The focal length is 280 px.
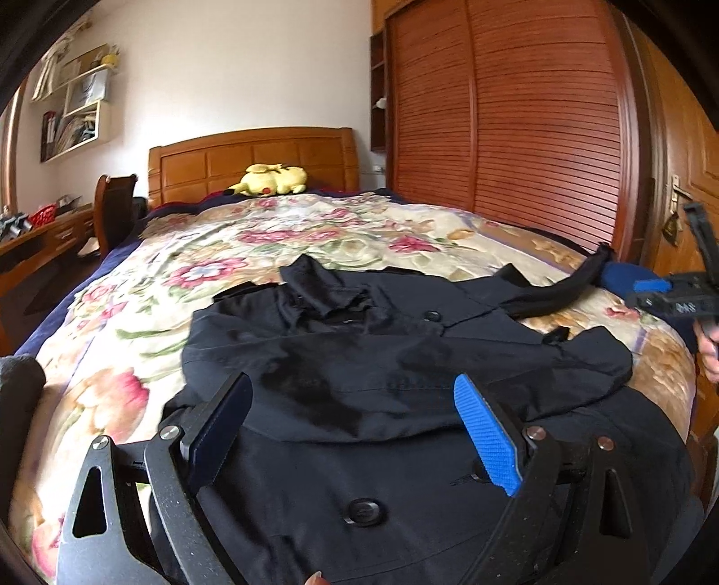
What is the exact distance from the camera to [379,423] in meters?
0.20

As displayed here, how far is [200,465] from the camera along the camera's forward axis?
0.06 meters

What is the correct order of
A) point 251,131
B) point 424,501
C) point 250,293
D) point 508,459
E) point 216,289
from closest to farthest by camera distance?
1. point 508,459
2. point 424,501
3. point 250,293
4. point 216,289
5. point 251,131

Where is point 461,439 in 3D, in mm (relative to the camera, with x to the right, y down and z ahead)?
(87, 109, 190)

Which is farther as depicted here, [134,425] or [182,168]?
[182,168]

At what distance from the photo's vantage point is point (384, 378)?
25.2 centimetres

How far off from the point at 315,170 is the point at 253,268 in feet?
4.63

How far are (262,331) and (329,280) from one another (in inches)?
6.93

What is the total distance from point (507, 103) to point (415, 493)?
1234 mm

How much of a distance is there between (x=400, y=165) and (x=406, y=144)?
152 mm

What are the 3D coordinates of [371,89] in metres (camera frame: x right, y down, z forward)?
(0.149, -1.653, 1.691)

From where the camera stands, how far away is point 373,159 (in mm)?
1965

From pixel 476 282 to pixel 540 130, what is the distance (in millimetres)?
788

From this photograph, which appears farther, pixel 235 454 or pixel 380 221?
pixel 380 221

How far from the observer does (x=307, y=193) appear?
1.55 m

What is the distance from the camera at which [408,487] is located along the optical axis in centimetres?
15.9

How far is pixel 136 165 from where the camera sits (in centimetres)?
128.5

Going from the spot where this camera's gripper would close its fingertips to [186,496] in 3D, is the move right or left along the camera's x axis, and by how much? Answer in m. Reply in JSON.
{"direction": "left", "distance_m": 0.039}

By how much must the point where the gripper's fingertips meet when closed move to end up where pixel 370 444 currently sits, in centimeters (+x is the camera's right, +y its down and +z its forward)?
(1.5, 7.7, 6.8)

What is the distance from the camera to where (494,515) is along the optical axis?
0.397 feet

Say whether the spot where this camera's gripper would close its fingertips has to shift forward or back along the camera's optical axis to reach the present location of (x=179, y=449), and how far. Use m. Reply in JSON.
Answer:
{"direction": "back", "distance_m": 0.068}

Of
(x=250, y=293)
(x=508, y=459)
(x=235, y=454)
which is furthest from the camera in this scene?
(x=250, y=293)

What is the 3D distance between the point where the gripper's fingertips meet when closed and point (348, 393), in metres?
0.12

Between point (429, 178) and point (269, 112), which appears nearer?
point (429, 178)

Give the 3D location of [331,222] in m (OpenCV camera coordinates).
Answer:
(-0.080, -0.312, 1.057)

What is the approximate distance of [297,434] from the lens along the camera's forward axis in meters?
0.20

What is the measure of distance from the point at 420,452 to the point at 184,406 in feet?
0.69
